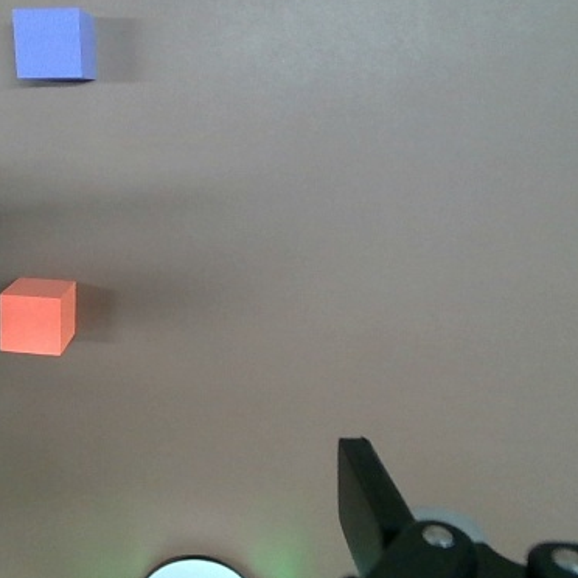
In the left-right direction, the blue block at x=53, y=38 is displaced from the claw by 0.115 metres left.
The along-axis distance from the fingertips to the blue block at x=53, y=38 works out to 0.389 metres.
